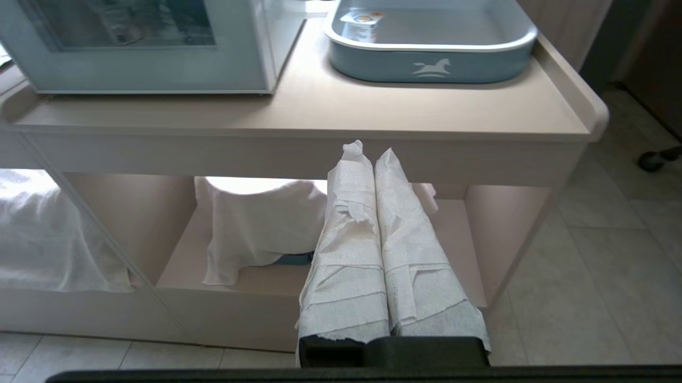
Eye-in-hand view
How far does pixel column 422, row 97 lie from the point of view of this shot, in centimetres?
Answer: Depth: 51.2 cm.
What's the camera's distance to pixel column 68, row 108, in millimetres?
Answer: 525 mm or so.
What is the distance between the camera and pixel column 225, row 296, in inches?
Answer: I'd say 33.7 in.
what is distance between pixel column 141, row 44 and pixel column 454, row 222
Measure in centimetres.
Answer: 82.0 cm or so.
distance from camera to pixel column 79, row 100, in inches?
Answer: Roughly 21.2 in.
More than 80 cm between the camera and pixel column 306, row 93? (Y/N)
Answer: N
